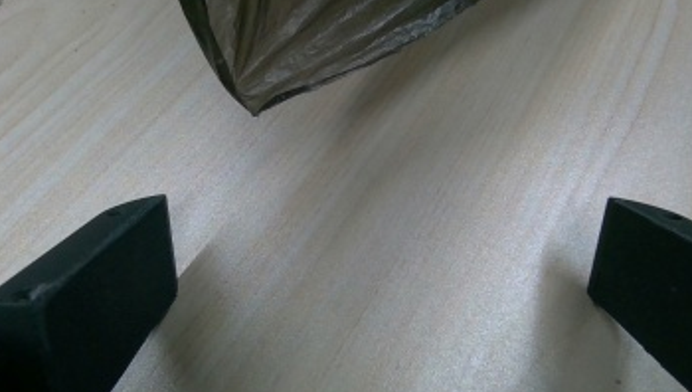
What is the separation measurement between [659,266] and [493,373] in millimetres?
39

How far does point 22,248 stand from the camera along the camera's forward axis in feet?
0.34

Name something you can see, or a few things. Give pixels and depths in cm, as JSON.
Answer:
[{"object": "bag", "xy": [319, 14], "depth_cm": 7.4}]

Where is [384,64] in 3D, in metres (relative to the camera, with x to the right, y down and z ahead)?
(0.011, -0.039, 0.126)

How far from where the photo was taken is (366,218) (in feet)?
0.35

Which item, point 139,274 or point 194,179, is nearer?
point 139,274

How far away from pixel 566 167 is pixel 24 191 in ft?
0.46

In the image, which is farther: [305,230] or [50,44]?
[50,44]

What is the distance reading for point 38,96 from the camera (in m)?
0.12

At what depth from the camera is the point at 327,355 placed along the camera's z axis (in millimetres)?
93

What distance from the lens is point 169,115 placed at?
11.8 centimetres

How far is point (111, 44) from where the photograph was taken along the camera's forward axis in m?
0.13

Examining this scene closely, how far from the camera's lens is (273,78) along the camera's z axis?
76 millimetres

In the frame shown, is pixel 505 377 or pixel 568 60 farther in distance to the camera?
pixel 568 60

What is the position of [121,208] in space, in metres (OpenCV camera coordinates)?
(-0.040, 0.002, 0.077)

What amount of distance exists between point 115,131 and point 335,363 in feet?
0.28

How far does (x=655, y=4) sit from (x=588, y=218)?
85 millimetres

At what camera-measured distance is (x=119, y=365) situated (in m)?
0.07
